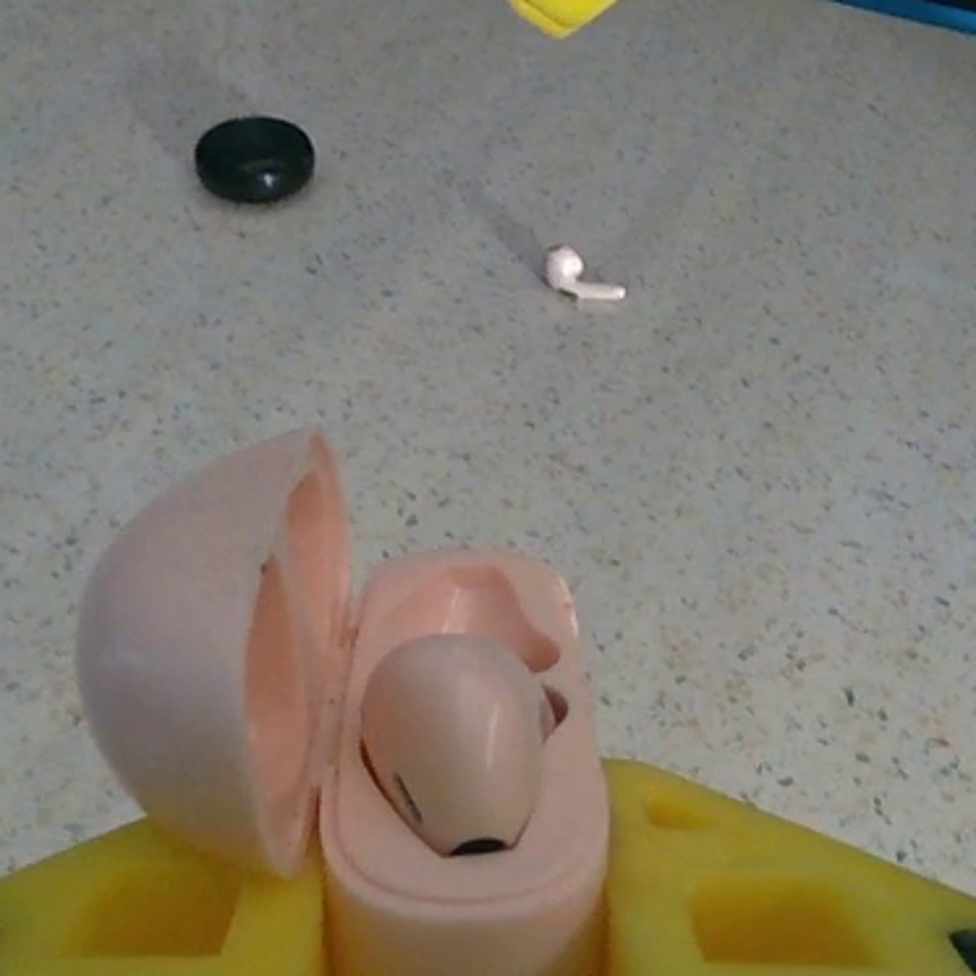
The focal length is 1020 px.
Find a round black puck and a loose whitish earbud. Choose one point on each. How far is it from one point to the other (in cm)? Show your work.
Round black puck: at (255, 160), depth ≈ 40.9 cm
Loose whitish earbud: at (566, 270), depth ≈ 38.2 cm
Difference across the image ≈ 13.1 cm
Depth difference = 40.9 - 38.2 = 2.7 cm
Straight-line distance = sqrt(difference across the image^2 + depth difference^2) = sqrt(13.1^2 + 2.7^2) = 13.4 cm
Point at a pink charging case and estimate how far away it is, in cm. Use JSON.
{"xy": [451, 901], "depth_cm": 6.2}
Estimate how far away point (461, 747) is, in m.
0.07
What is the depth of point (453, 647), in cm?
7.1
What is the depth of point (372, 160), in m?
0.45
